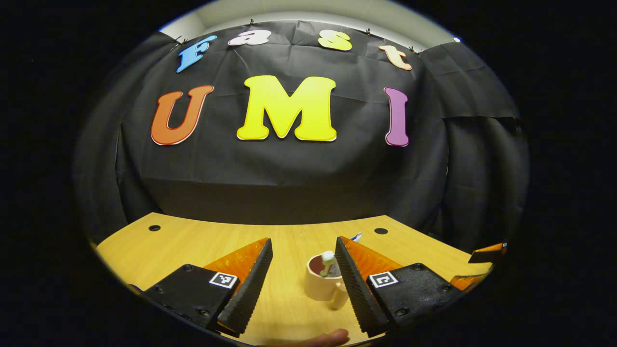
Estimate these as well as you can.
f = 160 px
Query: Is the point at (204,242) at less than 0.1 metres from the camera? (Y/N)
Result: N
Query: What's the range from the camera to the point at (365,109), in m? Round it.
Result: I'd say 0.51 metres.
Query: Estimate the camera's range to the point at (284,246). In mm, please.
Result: Maybe 371 millimetres.
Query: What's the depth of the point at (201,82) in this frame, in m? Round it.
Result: It's roughly 0.39 metres from the lens.
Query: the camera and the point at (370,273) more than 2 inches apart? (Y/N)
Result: Y
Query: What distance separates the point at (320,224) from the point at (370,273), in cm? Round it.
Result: That's roughly 47 centimetres.
